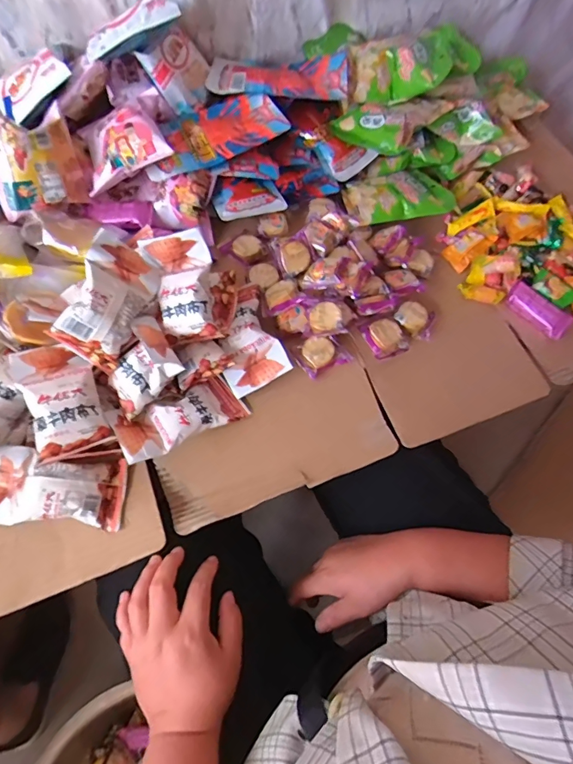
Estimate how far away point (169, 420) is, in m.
0.47
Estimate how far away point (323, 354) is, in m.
0.53
